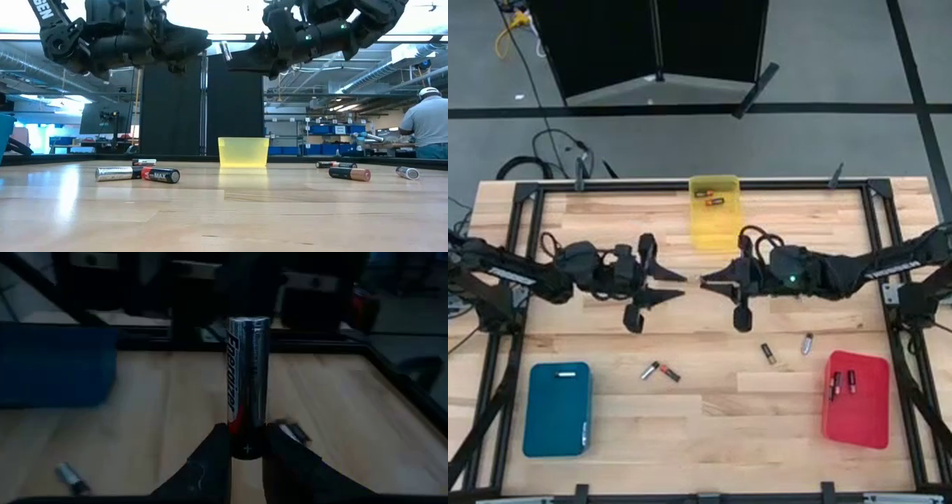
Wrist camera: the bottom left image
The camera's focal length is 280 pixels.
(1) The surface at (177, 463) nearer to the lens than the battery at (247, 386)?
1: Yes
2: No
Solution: 2: No
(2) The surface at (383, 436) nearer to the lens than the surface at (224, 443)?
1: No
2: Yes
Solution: 1: No
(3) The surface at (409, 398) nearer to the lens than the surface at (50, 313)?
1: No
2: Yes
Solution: 2: Yes
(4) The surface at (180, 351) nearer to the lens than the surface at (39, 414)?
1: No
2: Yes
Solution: 1: No
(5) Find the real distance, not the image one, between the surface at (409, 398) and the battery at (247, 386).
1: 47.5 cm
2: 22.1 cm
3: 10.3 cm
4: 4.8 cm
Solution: 1: 47.5 cm
